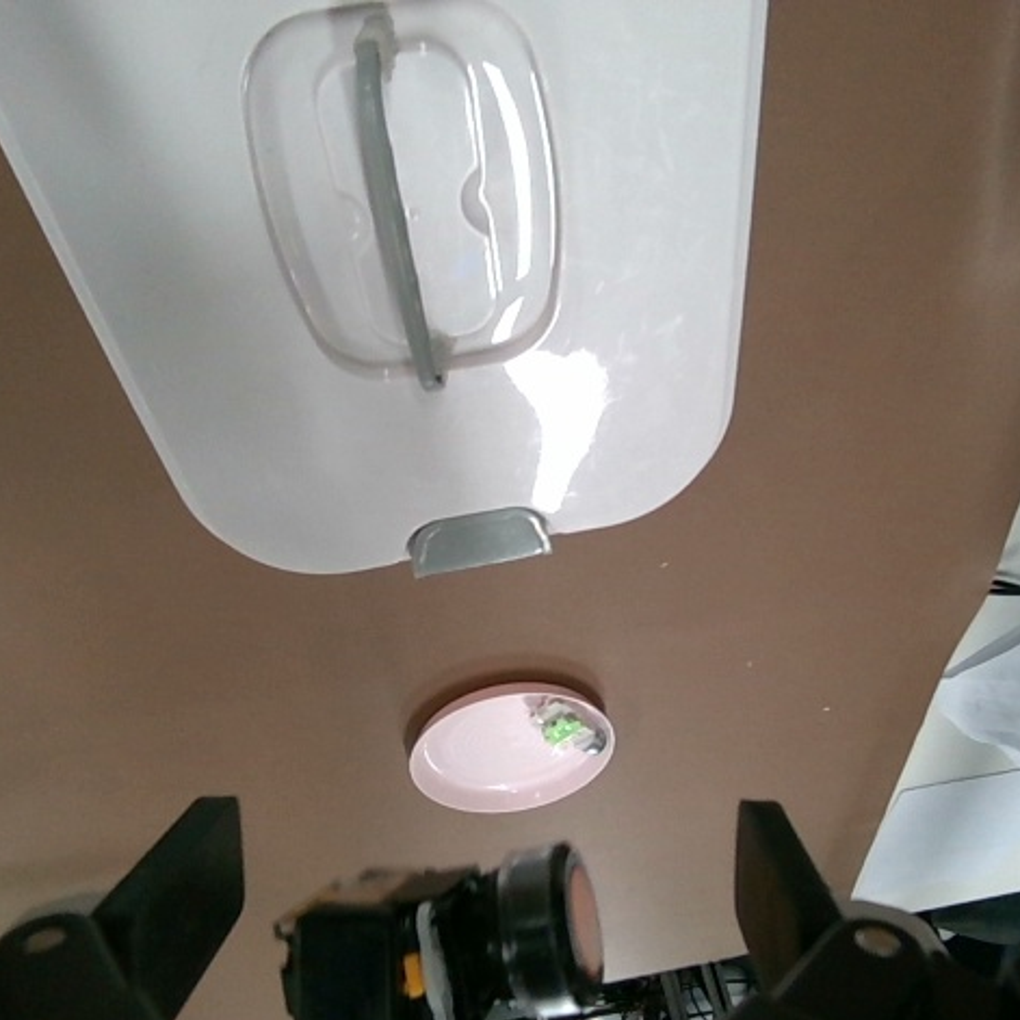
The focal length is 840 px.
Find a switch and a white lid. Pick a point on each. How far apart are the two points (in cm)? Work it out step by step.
Switch: at (492, 943), depth ≈ 24.8 cm
White lid: at (598, 260), depth ≈ 30.4 cm
Gap in the image plane ≈ 22.3 cm
Depth gap = 30.4 - 24.8 = 5.6 cm
Total distance = sqrt(gap in the image plane^2 + depth gap^2) = sqrt(22.3^2 + 5.6^2) = 23.0 cm
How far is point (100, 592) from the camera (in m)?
0.56
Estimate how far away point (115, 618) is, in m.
0.58
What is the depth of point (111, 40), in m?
0.23
